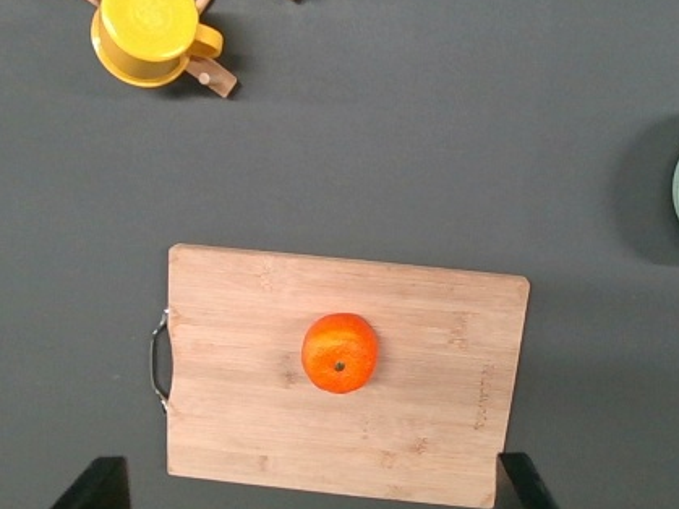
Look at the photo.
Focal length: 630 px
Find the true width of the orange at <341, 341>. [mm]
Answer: 64 millimetres
